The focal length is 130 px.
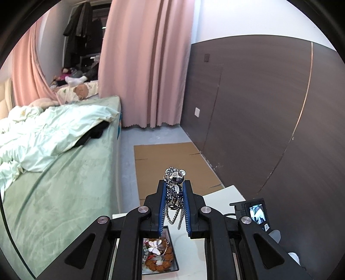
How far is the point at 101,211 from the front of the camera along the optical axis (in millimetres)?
325

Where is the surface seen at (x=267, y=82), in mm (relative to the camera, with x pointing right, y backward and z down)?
(541, -550, -388)

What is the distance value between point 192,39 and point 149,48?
594 mm

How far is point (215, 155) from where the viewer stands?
1.15m

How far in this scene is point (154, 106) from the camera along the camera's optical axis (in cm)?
151.0

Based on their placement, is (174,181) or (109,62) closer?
(174,181)

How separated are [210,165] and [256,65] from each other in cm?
95.5

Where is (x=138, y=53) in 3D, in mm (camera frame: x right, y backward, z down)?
(-383, -1136, -1056)

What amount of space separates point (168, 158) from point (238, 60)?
1.05 m

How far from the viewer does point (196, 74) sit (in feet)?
4.25

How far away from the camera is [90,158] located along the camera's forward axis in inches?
19.92

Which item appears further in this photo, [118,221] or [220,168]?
[220,168]

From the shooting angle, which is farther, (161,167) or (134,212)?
(161,167)

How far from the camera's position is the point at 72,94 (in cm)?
117.5

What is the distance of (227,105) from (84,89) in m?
1.56

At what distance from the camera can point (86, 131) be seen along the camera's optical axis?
0.58 metres

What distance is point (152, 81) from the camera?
133.4 centimetres
